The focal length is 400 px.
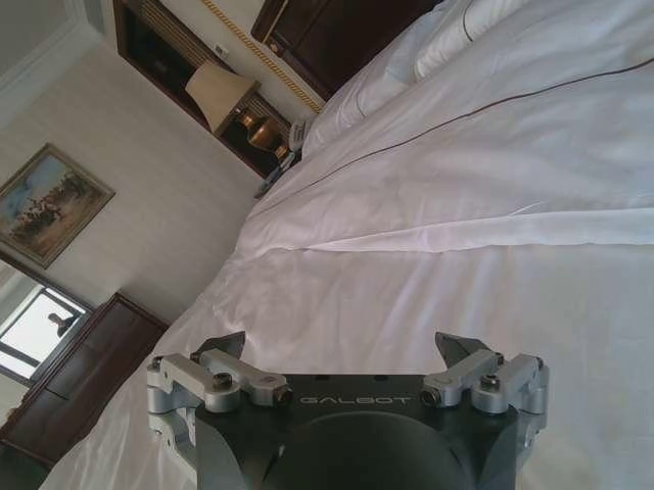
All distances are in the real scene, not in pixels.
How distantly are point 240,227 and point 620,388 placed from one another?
3.620 metres

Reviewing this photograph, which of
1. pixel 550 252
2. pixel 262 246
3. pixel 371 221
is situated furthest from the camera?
pixel 262 246

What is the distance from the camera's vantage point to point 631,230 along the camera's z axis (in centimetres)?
28.8

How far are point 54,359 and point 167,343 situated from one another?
1.867 m

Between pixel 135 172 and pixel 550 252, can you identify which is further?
pixel 135 172

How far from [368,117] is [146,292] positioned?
301.0cm

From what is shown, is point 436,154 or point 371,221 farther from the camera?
point 371,221

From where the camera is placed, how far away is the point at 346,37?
1.750 metres

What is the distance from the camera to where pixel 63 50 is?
126.31 inches

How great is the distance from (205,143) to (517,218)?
3.634m

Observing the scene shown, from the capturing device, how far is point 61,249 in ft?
10.250

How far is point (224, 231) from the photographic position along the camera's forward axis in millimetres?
3671

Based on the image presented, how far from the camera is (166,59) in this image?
326.5cm

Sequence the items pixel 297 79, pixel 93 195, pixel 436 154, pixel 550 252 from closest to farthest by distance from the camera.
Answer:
pixel 550 252, pixel 436 154, pixel 297 79, pixel 93 195

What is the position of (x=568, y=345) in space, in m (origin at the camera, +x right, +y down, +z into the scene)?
(0.175, 0.070, 0.283)

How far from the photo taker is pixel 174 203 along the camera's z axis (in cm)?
350.3

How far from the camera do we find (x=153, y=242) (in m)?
3.418

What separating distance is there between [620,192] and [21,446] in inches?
135.06

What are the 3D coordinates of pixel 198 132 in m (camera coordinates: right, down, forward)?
(-1.126, -1.050, 3.621)

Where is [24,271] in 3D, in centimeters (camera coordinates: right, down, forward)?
(-225.2, 17.7, 298.6)

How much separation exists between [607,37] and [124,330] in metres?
3.112

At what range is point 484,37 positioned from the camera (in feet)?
2.069
